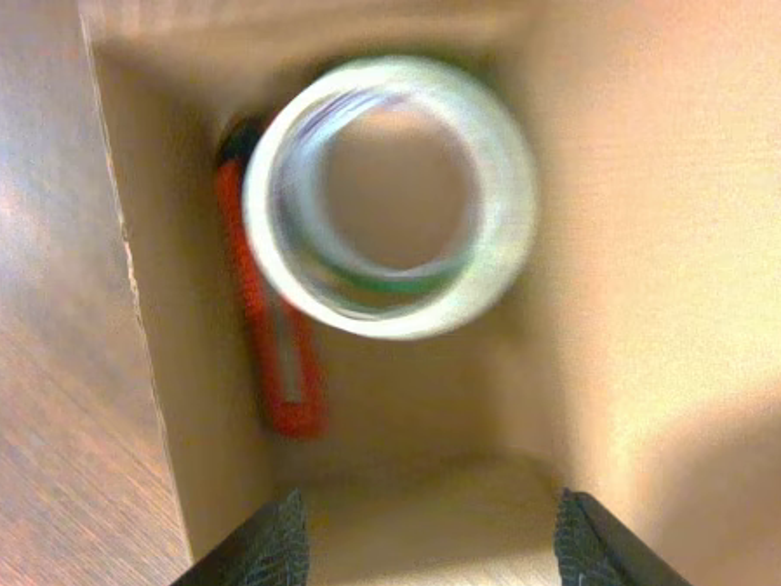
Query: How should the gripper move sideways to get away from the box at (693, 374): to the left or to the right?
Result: left
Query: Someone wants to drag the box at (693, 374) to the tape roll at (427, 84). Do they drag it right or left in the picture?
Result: left
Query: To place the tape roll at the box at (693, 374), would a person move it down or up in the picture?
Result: down
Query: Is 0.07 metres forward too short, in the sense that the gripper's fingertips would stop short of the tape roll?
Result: Yes
